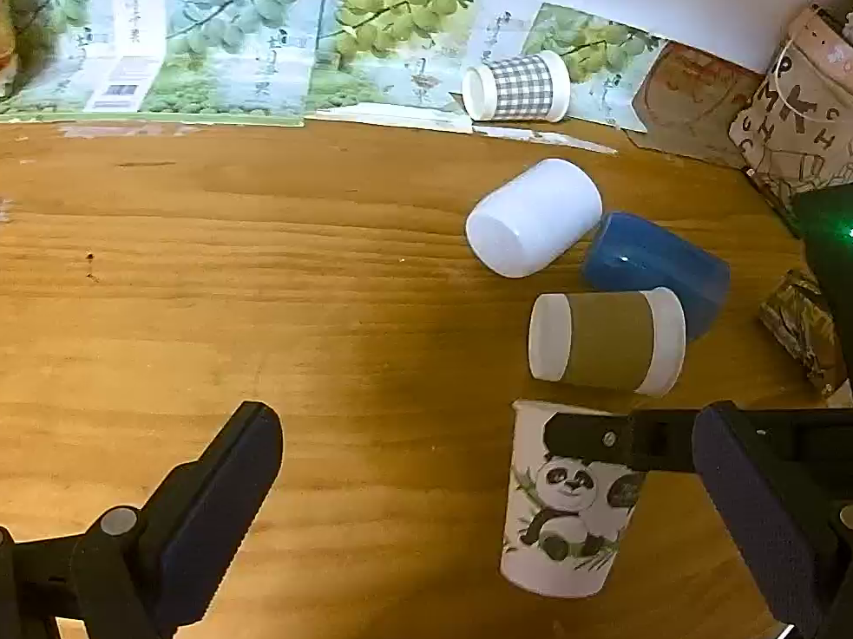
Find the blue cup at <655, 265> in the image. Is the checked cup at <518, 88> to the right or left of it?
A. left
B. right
A.
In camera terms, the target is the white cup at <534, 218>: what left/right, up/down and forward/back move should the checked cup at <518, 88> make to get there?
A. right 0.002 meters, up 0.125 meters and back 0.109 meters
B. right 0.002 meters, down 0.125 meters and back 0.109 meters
B.
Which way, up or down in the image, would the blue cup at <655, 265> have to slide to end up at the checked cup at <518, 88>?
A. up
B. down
A.
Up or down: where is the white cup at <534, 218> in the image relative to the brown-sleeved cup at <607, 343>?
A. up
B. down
A.
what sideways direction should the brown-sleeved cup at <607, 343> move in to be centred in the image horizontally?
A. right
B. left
B.
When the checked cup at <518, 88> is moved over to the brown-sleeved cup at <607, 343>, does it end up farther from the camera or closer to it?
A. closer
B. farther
A.
